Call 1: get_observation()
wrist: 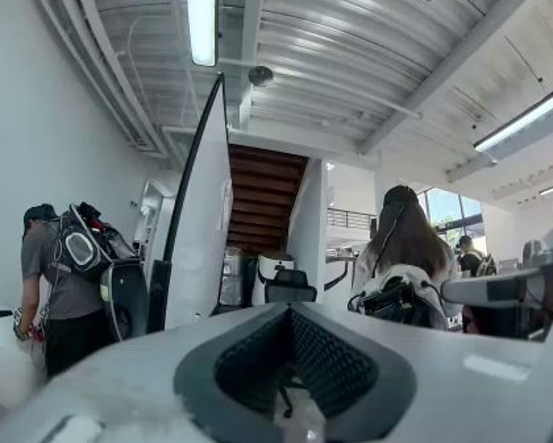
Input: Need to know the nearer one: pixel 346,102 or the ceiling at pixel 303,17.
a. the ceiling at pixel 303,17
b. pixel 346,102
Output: a
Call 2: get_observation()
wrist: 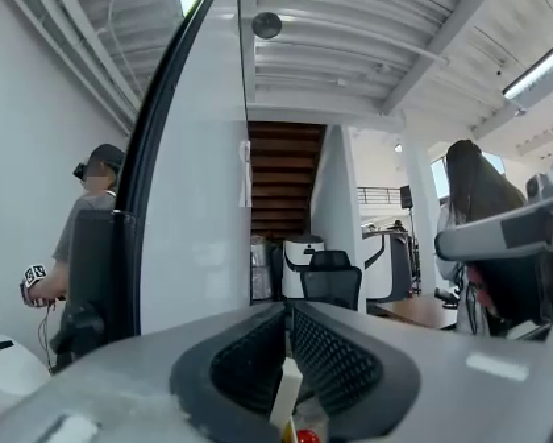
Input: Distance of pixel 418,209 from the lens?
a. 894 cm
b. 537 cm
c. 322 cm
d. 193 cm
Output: d
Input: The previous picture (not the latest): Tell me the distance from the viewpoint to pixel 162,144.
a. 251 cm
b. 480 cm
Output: a
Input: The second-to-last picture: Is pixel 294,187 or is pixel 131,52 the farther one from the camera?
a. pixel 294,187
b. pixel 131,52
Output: a
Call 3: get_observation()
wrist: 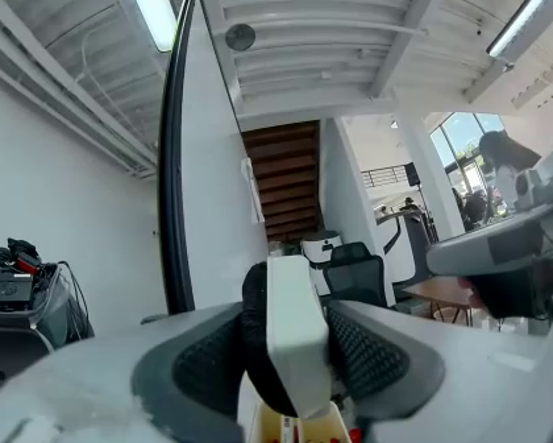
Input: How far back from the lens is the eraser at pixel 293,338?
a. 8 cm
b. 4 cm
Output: a
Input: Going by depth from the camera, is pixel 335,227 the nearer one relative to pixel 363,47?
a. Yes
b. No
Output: b
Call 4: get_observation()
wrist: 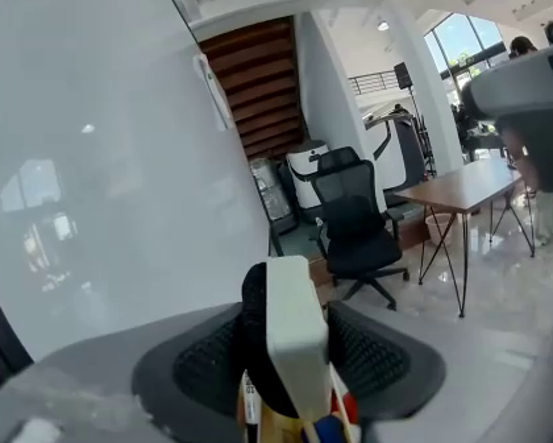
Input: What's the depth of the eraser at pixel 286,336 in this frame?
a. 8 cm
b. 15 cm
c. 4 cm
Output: a
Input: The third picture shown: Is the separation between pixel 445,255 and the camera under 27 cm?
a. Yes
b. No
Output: a
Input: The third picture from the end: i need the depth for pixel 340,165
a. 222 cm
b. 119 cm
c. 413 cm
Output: a
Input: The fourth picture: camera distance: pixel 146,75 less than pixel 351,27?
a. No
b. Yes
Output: b
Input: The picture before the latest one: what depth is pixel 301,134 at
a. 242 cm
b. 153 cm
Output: a
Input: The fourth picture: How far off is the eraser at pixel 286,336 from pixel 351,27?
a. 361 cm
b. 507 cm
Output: a
